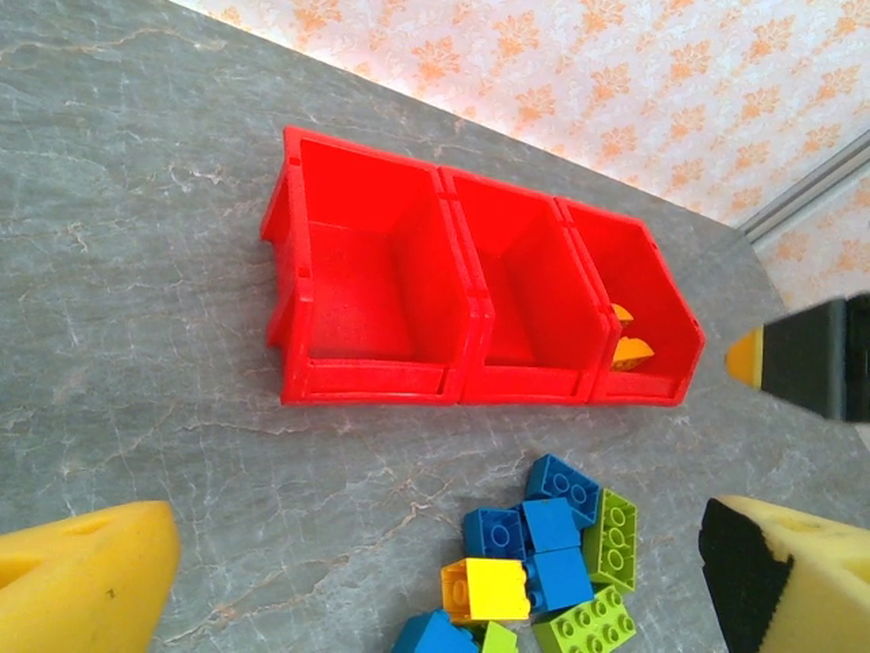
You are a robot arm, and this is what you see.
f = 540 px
the yellow block at (481, 588) end-to-end length ... 4.8 centimeters
the blue lego at (553, 479) depth ... 37.8 centimeters
the yellow block at (481, 588)–the lime-green brick at (612, 538) distance ... 13.2 centimeters
